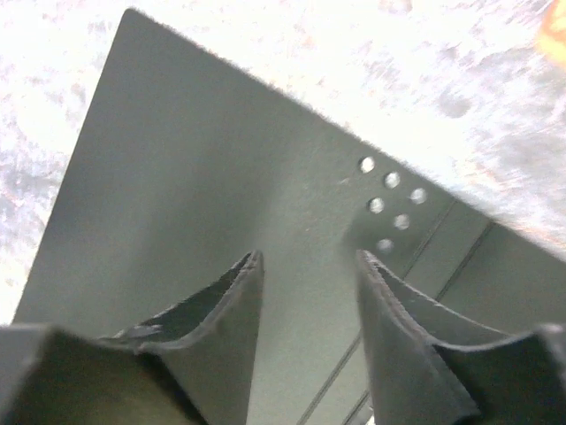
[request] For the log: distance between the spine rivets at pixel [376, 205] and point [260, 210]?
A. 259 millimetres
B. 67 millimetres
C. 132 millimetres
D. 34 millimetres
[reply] B.
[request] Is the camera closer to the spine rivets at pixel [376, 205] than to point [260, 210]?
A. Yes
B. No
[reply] A.
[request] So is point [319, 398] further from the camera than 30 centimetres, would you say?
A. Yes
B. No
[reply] B.
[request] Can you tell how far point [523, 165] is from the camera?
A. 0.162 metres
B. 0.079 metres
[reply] A.
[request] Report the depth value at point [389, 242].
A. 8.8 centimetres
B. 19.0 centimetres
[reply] B.
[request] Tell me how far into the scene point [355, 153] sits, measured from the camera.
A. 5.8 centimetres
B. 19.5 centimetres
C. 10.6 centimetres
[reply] B.
